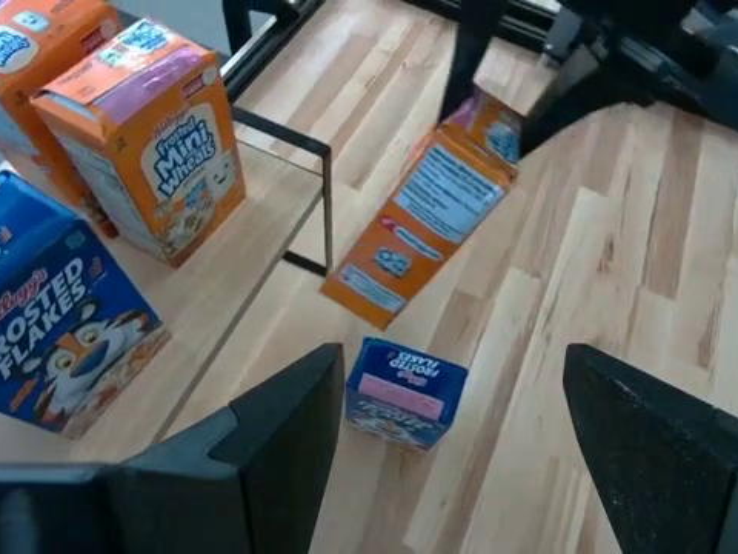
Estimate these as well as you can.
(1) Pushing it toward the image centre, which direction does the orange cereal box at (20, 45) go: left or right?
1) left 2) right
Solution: 2
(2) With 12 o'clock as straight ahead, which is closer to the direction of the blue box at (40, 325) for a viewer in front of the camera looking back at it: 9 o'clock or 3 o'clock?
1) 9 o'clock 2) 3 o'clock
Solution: 2
